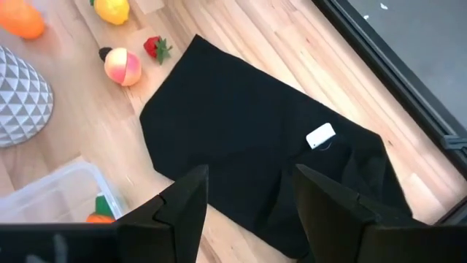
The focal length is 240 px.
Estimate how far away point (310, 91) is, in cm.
39.8
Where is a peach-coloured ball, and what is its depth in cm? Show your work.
Location: (122, 64)
Edges: (114, 81), (131, 53)
Size in pixels = sqrt((131 - 114)^2 + (81 - 53)^2) = 33 px
True size ≈ 4.8 cm
Distance = focal length * true size / size in pixels = 240 * 4.8 / 33 = 34.9 cm
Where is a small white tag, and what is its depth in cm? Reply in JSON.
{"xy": [323, 134], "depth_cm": 36.9}
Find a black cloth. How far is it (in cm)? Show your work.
Location: (226, 119)
Edges: (237, 222), (316, 101)
Size in pixels = sqrt((316 - 237)^2 + (222 - 101)^2) = 145 px
True size ≈ 22.7 cm
Distance = focal length * true size / size in pixels = 240 * 22.7 / 145 = 37.6 cm
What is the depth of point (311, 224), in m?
0.088
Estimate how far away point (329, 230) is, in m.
0.076
